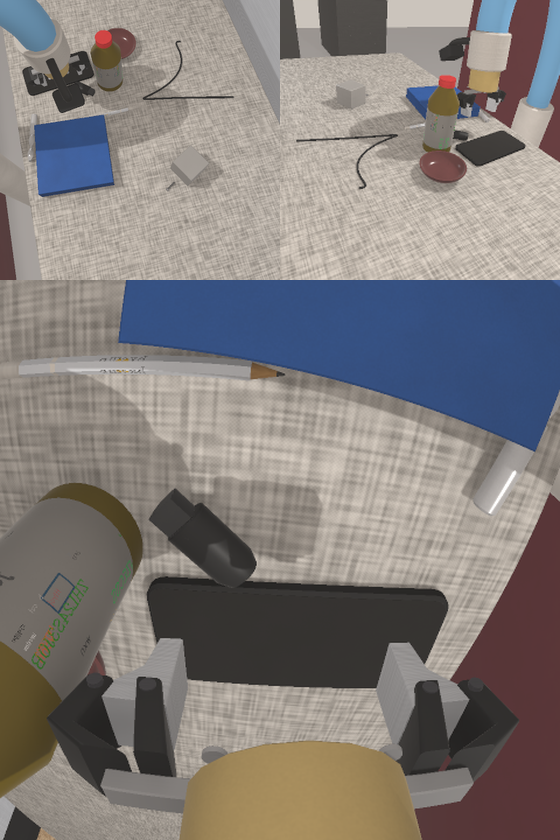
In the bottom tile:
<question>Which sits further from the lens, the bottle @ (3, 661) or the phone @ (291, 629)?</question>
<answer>The phone lies farther out.</answer>
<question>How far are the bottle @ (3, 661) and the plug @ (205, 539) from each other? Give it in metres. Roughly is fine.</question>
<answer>Roughly 0.09 metres in a straight line.</answer>
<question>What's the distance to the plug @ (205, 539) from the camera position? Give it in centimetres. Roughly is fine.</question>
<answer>Roughly 15 centimetres from the viewpoint.</answer>
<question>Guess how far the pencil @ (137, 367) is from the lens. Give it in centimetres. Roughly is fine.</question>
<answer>Roughly 12 centimetres from the viewpoint.</answer>
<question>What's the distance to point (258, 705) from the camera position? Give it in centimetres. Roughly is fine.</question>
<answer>24 centimetres, roughly.</answer>
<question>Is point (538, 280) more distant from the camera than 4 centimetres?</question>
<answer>yes</answer>
